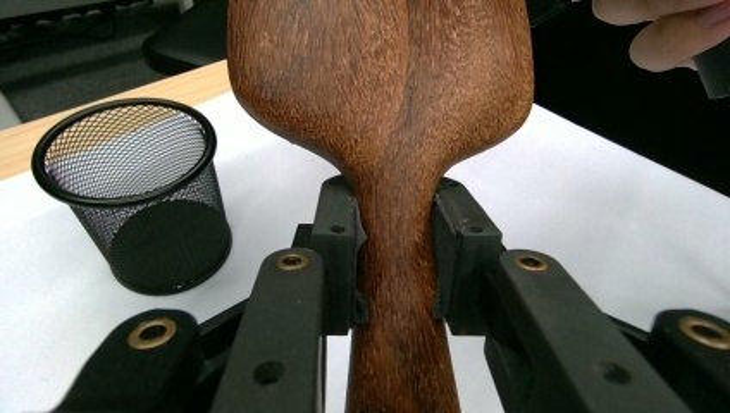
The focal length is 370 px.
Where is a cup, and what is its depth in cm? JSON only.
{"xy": [123, 159], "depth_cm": 23.3}
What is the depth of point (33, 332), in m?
0.223
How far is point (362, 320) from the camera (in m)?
0.085
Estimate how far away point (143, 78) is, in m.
1.464
